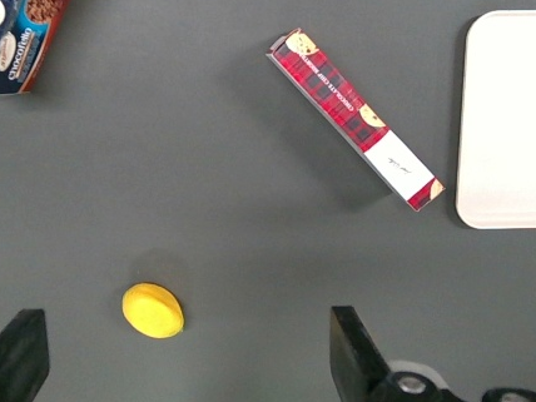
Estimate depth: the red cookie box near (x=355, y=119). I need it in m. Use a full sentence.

The z-distance from the camera to the red cookie box near (x=355, y=119) is 0.522 m.

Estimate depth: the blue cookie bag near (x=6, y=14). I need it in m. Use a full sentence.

The z-distance from the camera to the blue cookie bag near (x=6, y=14) is 0.467 m.

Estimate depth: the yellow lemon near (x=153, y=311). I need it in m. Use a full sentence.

The z-distance from the camera to the yellow lemon near (x=153, y=311) is 0.602 m.

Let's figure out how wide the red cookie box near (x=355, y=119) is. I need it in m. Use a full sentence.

To grasp the red cookie box near (x=355, y=119), the gripper must open about 0.042 m.

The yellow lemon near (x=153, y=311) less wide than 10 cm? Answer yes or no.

Yes.

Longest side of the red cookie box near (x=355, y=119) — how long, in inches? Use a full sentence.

Physically, the red cookie box near (x=355, y=119) is about 9.8 in in length.

